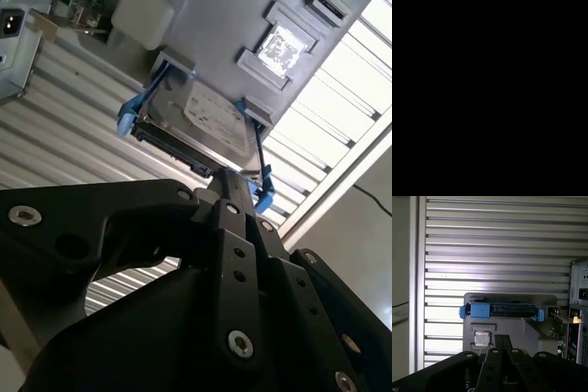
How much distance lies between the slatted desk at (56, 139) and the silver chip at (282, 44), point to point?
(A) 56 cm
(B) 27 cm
B
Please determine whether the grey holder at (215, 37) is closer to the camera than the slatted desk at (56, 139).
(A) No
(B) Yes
B
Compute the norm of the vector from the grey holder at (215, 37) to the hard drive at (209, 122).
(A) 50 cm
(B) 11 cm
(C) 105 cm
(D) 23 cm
B
